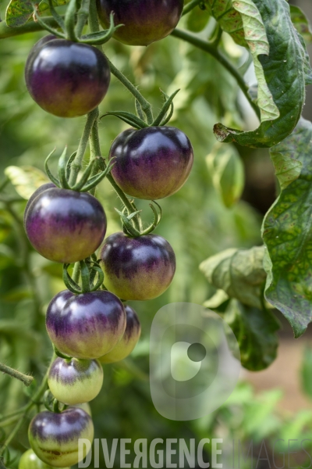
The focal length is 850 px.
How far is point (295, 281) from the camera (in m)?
0.471
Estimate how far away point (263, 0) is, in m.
0.427
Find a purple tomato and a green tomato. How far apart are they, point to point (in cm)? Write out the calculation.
Purple tomato: pixel (66, 76), depth ≈ 37.0 cm
Green tomato: pixel (75, 380), depth ≈ 41.7 cm
Gap in the image plane ≈ 14.0 cm
Depth gap = 41.7 - 37.0 = 4.7 cm
Distance = √(gap in the image plane² + depth gap²) = √(14.0² + 4.7²) = 14.8 cm
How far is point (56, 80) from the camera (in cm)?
37.1
